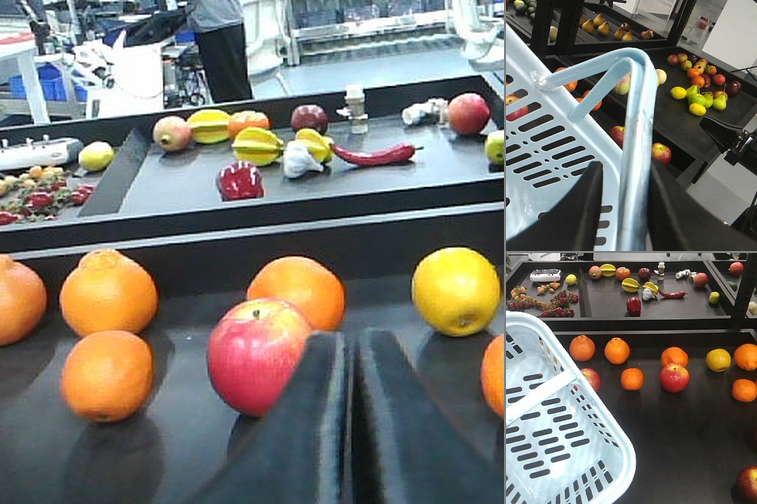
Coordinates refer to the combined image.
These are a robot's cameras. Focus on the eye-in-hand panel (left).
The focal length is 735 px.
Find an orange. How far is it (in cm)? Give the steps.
Location: (297, 289)
Opposite edges: (259, 269), (344, 309)
Size in the image = √((344 − 259)² + (309 − 269)²) = 94 px
Real size ≈ 9.0 cm
Distance = focal length × real size ÷ size in the image = 735 × 9.0 ÷ 94 = 70.4 cm
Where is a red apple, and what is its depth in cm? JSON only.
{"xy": [261, 353], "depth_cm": 58.4}
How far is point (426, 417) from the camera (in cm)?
9.0
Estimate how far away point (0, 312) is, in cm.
78.4
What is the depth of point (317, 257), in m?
0.854
